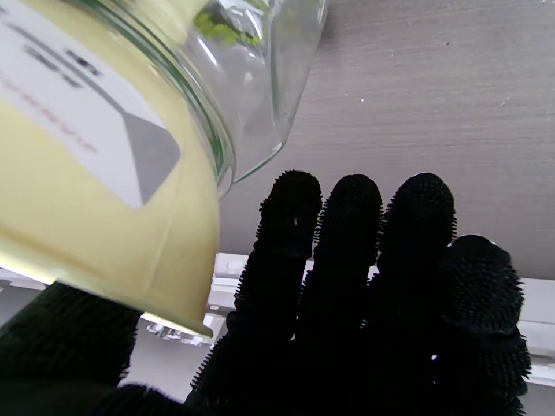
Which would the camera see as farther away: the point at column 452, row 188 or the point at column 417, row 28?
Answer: The point at column 452, row 188 lies farther out.
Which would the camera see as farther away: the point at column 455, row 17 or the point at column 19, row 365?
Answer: The point at column 455, row 17 lies farther out.
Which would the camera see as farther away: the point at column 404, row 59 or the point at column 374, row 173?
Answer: The point at column 374, row 173 lies farther out.
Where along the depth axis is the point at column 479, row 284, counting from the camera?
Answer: Around 74 mm.
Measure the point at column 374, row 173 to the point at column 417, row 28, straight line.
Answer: roughly 127 mm
